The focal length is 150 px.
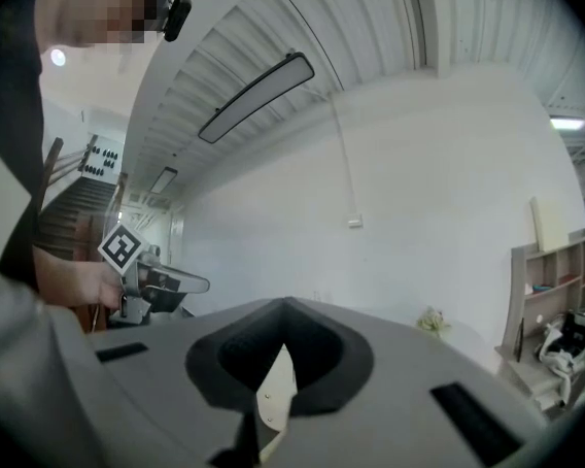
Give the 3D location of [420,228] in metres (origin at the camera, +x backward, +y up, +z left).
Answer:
(-0.817, 0.021, -0.790)

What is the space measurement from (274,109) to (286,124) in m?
0.22

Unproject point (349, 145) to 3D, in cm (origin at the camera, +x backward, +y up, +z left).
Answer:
(-109.4, 69.1, -46.6)

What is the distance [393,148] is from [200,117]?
2.05m

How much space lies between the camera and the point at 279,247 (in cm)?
134.3

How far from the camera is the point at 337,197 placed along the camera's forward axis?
1.12 metres

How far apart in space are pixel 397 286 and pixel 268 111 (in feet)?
6.59

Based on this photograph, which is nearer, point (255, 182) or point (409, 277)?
point (409, 277)

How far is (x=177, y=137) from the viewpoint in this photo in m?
1.61

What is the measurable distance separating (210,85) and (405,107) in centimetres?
176.7

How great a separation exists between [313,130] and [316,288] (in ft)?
4.54

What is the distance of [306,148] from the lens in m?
1.31

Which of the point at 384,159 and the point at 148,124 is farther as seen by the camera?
the point at 148,124

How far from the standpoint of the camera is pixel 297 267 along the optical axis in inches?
48.65

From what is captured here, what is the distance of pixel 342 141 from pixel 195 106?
163.1 cm

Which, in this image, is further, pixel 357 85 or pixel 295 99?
pixel 295 99

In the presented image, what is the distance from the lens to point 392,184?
0.92 m

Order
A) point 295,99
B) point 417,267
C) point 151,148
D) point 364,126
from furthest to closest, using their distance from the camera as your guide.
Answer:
1. point 151,148
2. point 295,99
3. point 364,126
4. point 417,267

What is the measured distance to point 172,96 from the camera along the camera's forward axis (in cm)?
98.3

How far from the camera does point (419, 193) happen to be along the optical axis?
2.711 ft

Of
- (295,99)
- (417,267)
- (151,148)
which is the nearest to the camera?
(417,267)

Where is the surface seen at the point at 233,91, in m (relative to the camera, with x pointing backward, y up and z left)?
(-1.133, 1.437, 0.580)

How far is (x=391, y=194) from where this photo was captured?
92.2 centimetres
